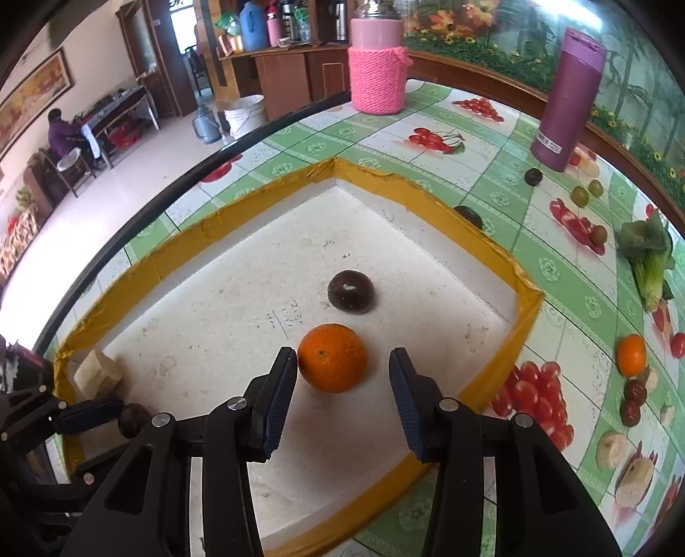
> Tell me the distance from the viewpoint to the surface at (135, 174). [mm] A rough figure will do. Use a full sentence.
Seen from the camera, the surface at (135, 174) lies at a depth of 1782 mm.
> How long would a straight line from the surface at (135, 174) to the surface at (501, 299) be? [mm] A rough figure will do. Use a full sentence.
Measured point to point, the surface at (135, 174) and the surface at (501, 299) are 2842 mm apart.
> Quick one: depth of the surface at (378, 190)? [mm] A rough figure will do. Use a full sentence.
The surface at (378, 190) appears at a camera distance of 181 mm.
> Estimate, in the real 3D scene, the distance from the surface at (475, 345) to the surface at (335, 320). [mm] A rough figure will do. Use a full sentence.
The surface at (335, 320) lies at a distance from the surface at (475, 345) of about 88 mm.
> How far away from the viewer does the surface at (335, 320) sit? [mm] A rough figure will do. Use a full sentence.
Looking through the camera, the surface at (335, 320) is about 158 mm away.
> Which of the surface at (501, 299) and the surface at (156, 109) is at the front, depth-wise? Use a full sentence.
From the camera's viewpoint, the closer of the surface at (501, 299) and the surface at (156, 109) is the surface at (501, 299).
